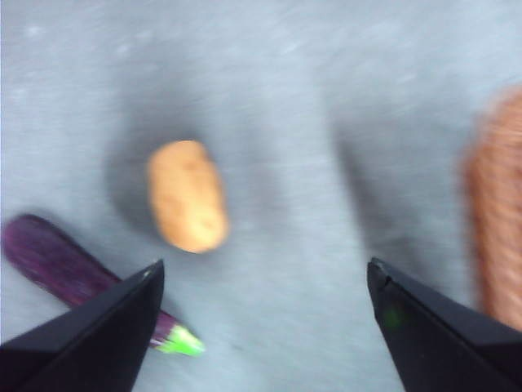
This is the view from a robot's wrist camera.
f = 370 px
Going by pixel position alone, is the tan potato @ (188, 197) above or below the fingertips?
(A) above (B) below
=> A
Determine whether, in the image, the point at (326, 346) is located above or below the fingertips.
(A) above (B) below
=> B
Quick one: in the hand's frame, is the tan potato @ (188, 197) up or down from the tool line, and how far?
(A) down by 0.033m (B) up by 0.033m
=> A
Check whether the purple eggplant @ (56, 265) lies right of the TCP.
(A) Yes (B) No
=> B
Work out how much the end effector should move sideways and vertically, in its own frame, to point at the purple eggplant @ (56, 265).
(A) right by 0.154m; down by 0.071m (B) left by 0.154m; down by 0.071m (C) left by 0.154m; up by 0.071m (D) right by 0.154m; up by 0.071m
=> B
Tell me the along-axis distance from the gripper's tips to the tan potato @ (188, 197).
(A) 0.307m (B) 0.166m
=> B
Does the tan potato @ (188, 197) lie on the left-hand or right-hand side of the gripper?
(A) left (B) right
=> A
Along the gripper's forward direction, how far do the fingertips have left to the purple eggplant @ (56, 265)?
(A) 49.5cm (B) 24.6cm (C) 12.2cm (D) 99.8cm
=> C
